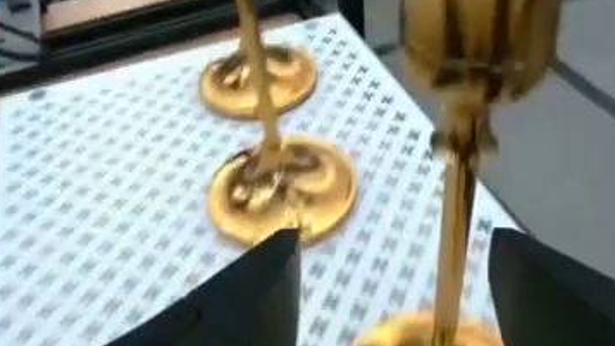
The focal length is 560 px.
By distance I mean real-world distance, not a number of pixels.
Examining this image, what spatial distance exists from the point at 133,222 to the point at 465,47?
7.89 inches

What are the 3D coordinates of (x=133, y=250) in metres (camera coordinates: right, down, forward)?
(-0.074, 0.033, 0.242)

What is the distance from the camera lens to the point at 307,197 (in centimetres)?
23.7

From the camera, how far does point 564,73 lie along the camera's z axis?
76.30 inches

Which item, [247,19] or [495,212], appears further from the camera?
[495,212]

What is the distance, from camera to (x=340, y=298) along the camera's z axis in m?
0.213

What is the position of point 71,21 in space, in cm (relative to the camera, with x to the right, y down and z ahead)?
(-28.1, -18.1, 67.0)

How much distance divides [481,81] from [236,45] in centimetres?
28.3

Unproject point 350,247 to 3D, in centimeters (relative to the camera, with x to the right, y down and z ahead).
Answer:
(1.8, 3.1, 23.1)

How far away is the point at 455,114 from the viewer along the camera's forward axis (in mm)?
97

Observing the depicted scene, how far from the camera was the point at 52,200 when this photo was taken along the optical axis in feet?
0.881

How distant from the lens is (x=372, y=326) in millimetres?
203

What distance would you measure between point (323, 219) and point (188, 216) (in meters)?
0.062

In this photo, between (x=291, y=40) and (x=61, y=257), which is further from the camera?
(x=291, y=40)

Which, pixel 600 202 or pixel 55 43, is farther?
pixel 600 202

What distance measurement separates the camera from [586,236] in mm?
1424

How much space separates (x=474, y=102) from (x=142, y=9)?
24.92 inches

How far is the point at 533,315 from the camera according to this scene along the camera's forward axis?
0.085 m

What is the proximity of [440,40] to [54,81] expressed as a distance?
59.3 centimetres

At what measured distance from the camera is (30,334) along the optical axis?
0.712 ft

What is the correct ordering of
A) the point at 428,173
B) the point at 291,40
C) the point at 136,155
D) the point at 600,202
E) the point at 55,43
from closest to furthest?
the point at 428,173
the point at 136,155
the point at 291,40
the point at 55,43
the point at 600,202

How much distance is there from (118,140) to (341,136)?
0.388 feet

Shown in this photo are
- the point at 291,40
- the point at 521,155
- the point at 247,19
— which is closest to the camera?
the point at 247,19
